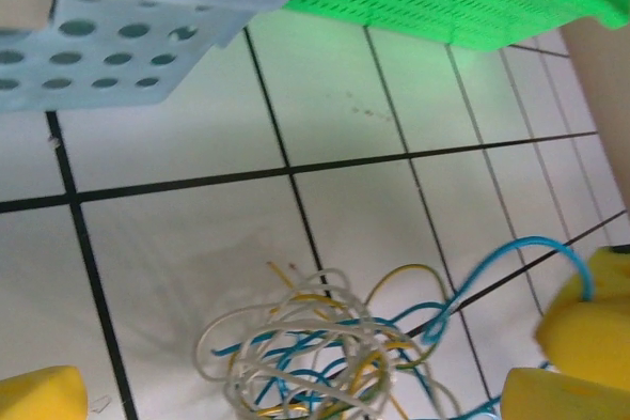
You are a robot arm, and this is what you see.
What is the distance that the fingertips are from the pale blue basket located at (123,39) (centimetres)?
roughly 10.2 cm
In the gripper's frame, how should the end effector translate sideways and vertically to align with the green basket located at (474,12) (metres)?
Aligning the claw with the green basket located at (474,12) in the tool frame takes 0.119 m to the right and 0.081 m up.
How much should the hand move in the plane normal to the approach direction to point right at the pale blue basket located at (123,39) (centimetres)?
You'd move 4.7 cm to the left and 6.9 cm up.
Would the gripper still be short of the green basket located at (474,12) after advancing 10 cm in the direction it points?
Yes
